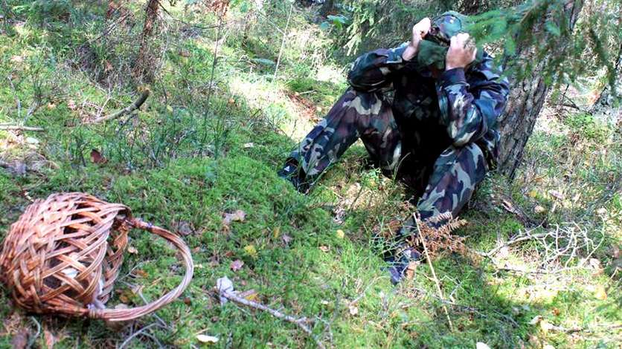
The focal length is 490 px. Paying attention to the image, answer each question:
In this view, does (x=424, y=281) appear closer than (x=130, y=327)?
No

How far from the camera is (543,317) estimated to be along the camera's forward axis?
2895mm

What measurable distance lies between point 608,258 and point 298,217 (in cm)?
239

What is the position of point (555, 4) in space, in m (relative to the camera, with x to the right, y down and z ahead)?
(0.95, -0.66, 1.91)

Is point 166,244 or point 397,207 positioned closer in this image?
point 166,244

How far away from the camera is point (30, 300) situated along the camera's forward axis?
170 centimetres

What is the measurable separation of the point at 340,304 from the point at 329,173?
4.67ft

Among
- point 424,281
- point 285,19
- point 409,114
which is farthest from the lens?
point 285,19

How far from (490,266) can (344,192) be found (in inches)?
44.7

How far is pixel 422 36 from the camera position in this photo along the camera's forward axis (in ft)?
10.9

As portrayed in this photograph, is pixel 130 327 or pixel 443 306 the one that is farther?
pixel 443 306

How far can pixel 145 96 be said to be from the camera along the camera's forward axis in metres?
3.46

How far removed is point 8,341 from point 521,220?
3.49 meters

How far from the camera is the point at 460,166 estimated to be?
3.19m

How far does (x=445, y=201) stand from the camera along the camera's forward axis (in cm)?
314

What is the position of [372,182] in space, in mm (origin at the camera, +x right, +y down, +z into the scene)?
(466, 59, 3713)

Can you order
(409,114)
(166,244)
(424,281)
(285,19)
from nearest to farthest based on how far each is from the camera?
(166,244) < (424,281) < (409,114) < (285,19)

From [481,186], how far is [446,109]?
0.95 metres

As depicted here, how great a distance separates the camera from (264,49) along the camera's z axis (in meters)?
6.77

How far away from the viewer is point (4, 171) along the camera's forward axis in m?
2.60

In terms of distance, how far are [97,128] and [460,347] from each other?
2.73 m

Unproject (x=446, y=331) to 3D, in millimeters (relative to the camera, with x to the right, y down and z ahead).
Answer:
(728, 843, 2621)

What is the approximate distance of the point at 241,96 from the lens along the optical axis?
4.84 metres
